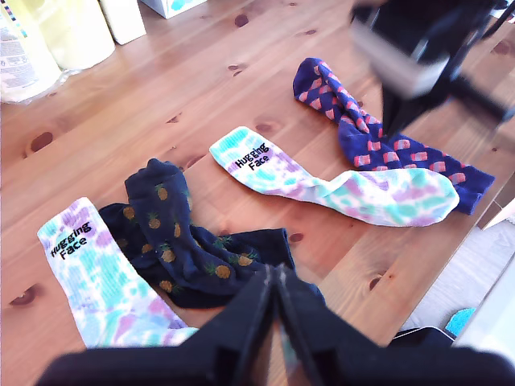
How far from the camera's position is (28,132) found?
0.543 metres

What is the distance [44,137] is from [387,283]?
508 mm

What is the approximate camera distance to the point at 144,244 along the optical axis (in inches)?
15.92

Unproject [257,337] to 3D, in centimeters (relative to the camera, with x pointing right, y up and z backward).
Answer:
(-0.1, -3.5, -9.3)

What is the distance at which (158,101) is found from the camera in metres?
0.571

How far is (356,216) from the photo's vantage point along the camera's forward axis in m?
0.420

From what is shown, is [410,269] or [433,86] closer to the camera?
[433,86]

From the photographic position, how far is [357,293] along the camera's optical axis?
0.383 metres

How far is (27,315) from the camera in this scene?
0.385m

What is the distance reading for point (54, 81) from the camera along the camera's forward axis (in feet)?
1.969

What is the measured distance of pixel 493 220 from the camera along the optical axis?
1209 mm

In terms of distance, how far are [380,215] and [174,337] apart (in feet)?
0.816

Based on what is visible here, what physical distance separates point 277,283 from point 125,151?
45.4 cm

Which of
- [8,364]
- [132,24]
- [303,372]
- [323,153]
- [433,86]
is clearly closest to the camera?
[303,372]

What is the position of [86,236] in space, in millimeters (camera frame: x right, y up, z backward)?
(-197, -44, -408)

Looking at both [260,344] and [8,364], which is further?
[8,364]

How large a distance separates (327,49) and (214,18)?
23.2 cm
